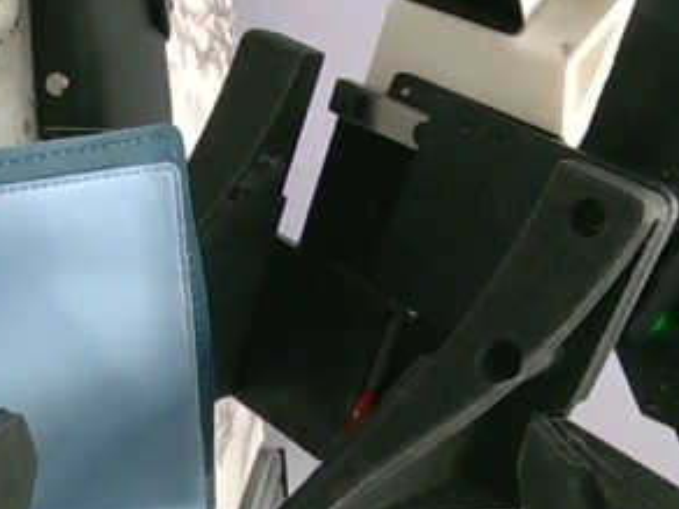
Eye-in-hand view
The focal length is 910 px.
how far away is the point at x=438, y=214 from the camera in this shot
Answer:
213 millimeters
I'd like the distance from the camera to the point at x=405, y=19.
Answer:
226 millimeters
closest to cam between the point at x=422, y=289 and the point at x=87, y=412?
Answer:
The point at x=87, y=412
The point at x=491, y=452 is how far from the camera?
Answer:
201 millimeters
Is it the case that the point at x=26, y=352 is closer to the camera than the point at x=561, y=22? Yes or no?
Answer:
Yes
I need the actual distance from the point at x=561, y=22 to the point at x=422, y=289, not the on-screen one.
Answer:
67 millimeters
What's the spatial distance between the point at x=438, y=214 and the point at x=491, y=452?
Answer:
55 millimeters
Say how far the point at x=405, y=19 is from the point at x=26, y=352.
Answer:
124 millimeters
